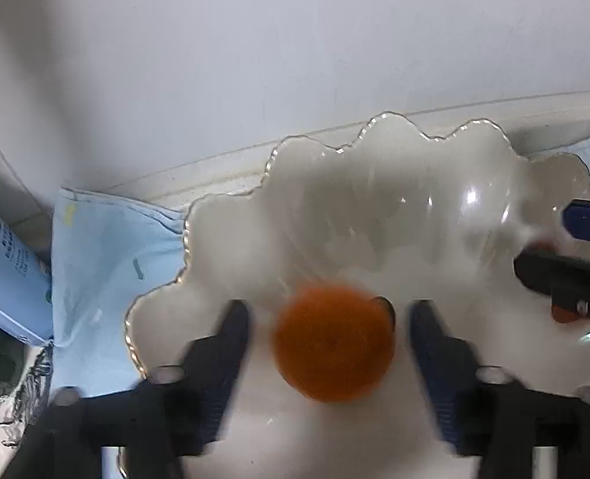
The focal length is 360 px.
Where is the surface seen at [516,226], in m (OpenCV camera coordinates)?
(0.137, -0.006, 0.191)

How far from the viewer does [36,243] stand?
0.21 meters

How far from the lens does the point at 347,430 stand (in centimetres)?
16.1

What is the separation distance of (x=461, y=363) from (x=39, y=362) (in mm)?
261

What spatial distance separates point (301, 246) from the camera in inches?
7.98

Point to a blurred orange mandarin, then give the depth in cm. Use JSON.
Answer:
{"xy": [334, 342], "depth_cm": 10.5}

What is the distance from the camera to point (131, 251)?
22.1 cm

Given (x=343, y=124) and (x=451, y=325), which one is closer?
(x=451, y=325)

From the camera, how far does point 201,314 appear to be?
0.553ft

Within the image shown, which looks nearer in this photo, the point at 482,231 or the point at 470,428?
the point at 470,428

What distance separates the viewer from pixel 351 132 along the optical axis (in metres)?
0.22

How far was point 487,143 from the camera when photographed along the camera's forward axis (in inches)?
7.47

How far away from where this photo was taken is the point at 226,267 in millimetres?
182

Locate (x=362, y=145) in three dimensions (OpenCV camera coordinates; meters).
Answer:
(0.039, -0.055, 0.202)

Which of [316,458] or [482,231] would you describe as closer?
[316,458]

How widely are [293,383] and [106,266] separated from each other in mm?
164

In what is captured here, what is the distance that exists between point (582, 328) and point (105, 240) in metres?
0.30

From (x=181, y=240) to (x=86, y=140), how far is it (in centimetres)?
8.7
